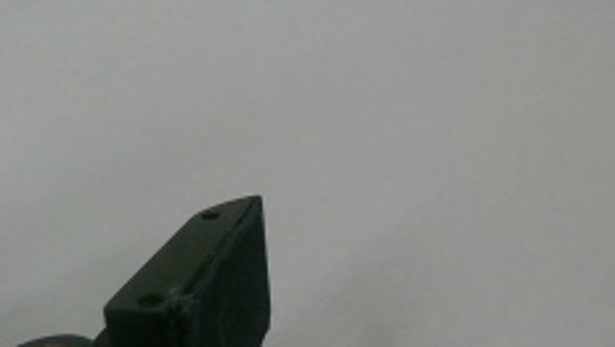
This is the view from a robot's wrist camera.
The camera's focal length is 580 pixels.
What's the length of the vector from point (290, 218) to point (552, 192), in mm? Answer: About 100 mm.
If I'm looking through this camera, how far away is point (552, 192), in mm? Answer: About 205 mm.
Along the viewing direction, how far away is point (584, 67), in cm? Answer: About 25.8 cm.
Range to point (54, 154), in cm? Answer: About 18.4 cm.
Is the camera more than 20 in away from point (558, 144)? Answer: No.
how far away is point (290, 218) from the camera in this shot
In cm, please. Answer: About 18.1 cm.
